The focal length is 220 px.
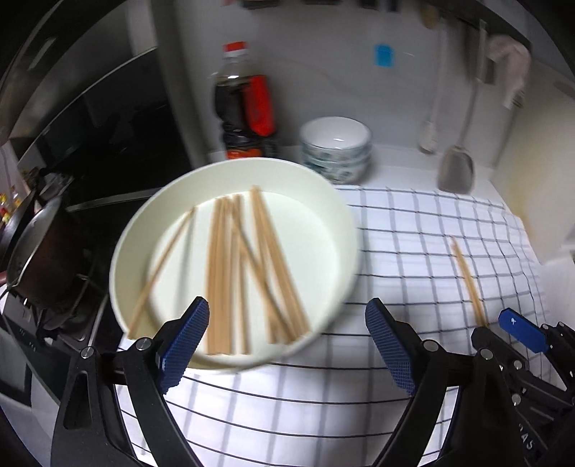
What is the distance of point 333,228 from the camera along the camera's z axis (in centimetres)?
27.1

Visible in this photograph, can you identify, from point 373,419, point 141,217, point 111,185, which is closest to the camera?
point 373,419

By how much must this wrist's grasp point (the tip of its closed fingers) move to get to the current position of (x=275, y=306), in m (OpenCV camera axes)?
(-0.013, 0.036, 0.096)

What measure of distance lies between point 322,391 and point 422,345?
16.3cm

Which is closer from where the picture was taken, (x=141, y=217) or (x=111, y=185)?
(x=141, y=217)

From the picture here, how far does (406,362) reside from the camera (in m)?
0.06

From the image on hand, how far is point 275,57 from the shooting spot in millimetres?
284

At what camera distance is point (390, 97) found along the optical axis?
31.7 centimetres

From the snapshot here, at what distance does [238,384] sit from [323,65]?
480 millimetres

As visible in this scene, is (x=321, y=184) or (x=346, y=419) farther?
(x=321, y=184)

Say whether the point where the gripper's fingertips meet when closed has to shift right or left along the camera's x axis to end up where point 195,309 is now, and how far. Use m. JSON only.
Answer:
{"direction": "left", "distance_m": 0.043}

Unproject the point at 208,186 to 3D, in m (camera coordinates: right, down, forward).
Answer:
(-0.125, -0.085, 0.327)

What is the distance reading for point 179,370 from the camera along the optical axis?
0.228 ft

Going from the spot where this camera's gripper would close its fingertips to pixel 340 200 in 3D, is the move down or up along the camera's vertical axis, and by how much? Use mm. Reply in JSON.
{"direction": "up", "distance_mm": 79}

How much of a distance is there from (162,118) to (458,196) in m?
0.55

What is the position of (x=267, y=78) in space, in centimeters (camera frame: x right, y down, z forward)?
(-3.6, -29.0, 31.7)

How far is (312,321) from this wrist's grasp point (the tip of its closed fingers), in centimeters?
10.0

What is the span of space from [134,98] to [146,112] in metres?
0.04

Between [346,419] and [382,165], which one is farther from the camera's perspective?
[382,165]

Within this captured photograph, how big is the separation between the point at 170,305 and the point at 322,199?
23.4cm

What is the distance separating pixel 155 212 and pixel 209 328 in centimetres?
19.0

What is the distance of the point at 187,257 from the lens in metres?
0.28

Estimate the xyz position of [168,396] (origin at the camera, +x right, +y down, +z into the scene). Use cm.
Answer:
(-13.6, 17.8, 17.7)

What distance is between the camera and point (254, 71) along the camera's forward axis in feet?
0.83

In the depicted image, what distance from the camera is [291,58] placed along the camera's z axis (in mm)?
285

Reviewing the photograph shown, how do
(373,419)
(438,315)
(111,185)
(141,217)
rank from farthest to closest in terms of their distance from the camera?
1. (111,185)
2. (141,217)
3. (438,315)
4. (373,419)

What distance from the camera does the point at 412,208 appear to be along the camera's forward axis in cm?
31.9
